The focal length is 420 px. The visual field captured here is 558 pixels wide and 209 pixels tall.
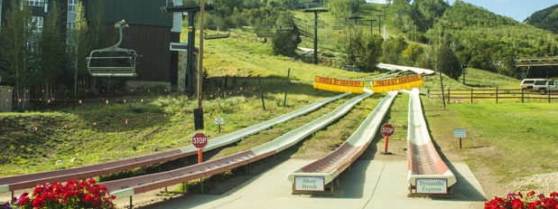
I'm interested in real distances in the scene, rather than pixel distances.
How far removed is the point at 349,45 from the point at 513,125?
5722cm

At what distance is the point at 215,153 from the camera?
20.0 meters

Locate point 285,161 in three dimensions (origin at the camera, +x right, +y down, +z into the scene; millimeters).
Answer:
(309, 2536, 18567)

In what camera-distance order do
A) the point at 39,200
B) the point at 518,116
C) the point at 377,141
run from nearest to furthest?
1. the point at 39,200
2. the point at 377,141
3. the point at 518,116

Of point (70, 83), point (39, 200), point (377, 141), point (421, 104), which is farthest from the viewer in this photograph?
point (70, 83)

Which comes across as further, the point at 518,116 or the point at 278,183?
the point at 518,116

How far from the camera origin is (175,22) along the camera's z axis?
179 ft

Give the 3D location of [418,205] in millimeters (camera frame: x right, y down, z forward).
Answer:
(3652, 2646, 10777)

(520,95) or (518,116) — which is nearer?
(518,116)

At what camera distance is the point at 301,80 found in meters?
54.1

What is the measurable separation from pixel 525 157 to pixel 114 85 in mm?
42248

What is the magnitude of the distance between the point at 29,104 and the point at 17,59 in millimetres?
4332

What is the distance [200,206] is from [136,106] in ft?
84.7

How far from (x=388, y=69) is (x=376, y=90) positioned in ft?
152

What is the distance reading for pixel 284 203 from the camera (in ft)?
38.4

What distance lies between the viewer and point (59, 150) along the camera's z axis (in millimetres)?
24607

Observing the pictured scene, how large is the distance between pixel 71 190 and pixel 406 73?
209ft

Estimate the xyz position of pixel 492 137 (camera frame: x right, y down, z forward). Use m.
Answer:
(10.71, 1.68, 20.55)

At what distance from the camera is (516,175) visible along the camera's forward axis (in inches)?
532

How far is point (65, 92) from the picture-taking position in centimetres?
4327

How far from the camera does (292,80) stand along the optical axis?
5476 centimetres

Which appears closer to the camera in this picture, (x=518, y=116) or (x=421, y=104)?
(x=518, y=116)

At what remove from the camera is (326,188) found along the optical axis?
529 inches
